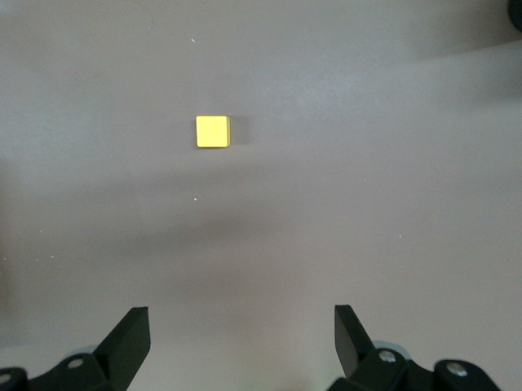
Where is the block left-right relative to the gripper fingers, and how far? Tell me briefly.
From here, 6.6 cm left.
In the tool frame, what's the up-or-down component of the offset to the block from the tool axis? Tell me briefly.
It's 12.4 cm up.
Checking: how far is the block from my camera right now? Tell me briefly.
About 50.9 cm.
